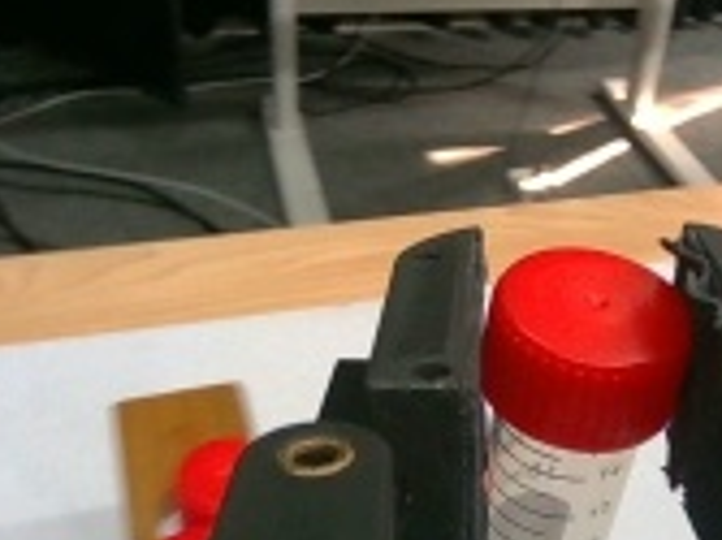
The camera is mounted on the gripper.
**How much distance separates the camera from the surface at column 335, row 123?
[A] 6.2 feet [B] 3.7 feet [C] 18.0 feet [D] 10.6 feet**
A

**How far off is the surface at column 205, row 10 from whoever took this picture?
[A] 3.2 feet [B] 7.1 feet**
B

**The red cap near column 581, row 347 — depth?
[A] 0.3 feet [B] 0.5 feet [C] 0.8 feet [D] 1.3 feet**
A

**Work out how far the surface at column 404, row 105 is from the camera's viewpoint.
[A] 27.1 feet [B] 6.5 feet [C] 13.2 feet [D] 3.2 feet**
B

**Quick one: depth of the surface at column 291, row 105?
[A] 1.9 feet [B] 1.1 feet [C] 3.3 feet [D] 5.8 feet**
D

**Which is nearer in depth, the surface at column 430, row 54 or the surface at column 235, row 304?
[A] the surface at column 235, row 304 [B] the surface at column 430, row 54**
A

**What is the depth value of the surface at column 356, row 295?
[A] 1.6 feet [B] 0.8 feet [C] 6.4 feet [D] 3.2 feet**
A

